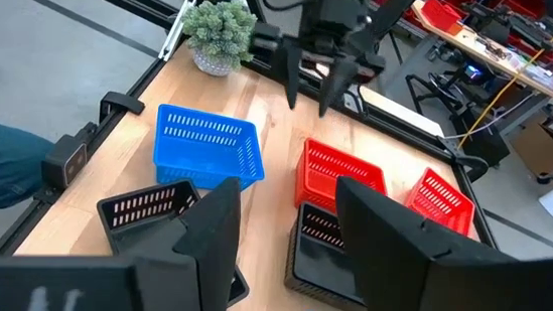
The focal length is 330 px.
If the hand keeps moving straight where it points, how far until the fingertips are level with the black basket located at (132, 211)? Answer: about 228 mm
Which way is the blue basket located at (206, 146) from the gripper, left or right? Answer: left
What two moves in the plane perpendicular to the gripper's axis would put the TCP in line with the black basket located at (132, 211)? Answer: left 158 mm; down 162 mm
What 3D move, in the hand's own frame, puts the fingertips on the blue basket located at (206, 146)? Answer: left 95 mm; down 148 mm; forward 392 mm
